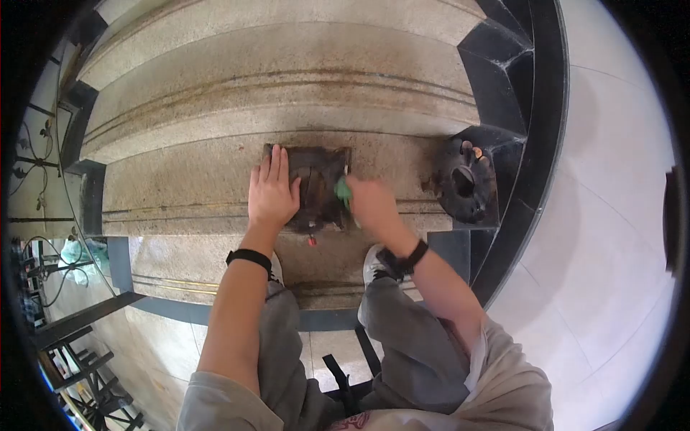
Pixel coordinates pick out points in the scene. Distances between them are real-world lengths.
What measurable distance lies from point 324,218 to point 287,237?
0.264 meters

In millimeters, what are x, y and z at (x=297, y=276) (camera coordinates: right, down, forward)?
(-152, 172, 677)

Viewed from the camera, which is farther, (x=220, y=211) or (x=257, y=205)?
(x=220, y=211)

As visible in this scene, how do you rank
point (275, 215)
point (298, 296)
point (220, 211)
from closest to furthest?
1. point (275, 215)
2. point (220, 211)
3. point (298, 296)

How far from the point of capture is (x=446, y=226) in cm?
57.7

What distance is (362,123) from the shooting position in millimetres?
502

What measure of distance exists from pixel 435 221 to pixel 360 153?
272 mm

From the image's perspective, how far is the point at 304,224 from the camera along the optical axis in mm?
457

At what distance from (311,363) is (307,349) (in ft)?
0.294

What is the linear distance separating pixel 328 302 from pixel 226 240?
398mm

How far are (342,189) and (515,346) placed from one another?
40.7cm

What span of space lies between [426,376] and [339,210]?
345 mm

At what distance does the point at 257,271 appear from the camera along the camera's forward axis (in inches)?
11.58

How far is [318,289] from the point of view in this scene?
2.270 ft

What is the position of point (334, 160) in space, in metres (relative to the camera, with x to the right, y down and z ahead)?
(-0.023, -0.134, 0.465)

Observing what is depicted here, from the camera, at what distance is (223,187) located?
501 millimetres

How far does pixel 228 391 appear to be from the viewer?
13.9cm

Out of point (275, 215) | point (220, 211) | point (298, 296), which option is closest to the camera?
point (275, 215)

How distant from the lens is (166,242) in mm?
623

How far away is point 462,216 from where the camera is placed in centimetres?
51.5

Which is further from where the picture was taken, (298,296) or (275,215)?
(298,296)

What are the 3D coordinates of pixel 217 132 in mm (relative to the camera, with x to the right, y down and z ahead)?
(-336, -235, 475)
